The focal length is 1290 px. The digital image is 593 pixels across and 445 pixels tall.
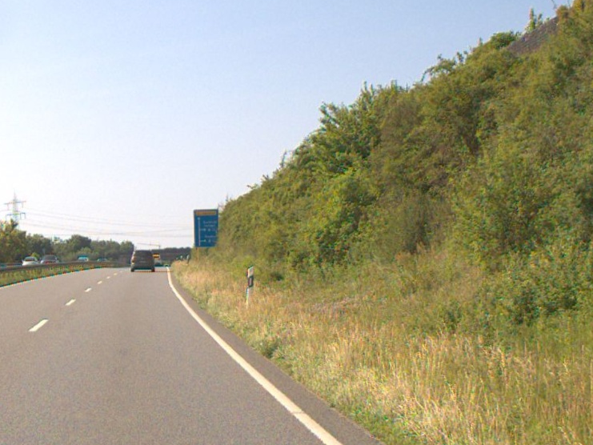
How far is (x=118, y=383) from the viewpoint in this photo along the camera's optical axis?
15.3m

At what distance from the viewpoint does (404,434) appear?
11046 millimetres

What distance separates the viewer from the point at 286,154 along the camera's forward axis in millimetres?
58448

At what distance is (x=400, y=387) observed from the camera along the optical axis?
477 inches

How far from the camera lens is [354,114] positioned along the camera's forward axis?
41.2 meters

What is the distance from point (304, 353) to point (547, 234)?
478 cm

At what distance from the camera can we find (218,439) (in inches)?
426

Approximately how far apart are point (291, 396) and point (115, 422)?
2838 millimetres

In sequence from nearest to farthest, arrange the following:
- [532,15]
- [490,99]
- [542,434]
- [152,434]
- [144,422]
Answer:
[542,434] < [152,434] < [144,422] < [490,99] < [532,15]

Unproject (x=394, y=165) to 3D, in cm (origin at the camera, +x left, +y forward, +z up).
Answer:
(-255, 3486, 145)

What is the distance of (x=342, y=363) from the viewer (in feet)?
49.8

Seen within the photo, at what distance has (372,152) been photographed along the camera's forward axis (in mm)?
37035

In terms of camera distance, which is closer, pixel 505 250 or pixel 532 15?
pixel 505 250

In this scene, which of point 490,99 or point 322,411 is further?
point 490,99

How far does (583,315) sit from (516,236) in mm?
5441

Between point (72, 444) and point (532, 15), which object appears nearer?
point (72, 444)

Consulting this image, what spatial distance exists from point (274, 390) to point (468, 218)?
9208 mm

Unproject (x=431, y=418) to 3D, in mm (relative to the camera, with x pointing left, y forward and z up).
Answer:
(-1107, 10850, -1542)

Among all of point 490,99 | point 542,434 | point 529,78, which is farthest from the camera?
point 490,99

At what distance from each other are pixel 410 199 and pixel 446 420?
20565 mm

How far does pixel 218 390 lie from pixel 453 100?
65.1 ft

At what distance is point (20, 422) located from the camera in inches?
455

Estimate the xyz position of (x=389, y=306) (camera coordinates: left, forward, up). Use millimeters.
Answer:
(-1829, 26300, -1622)
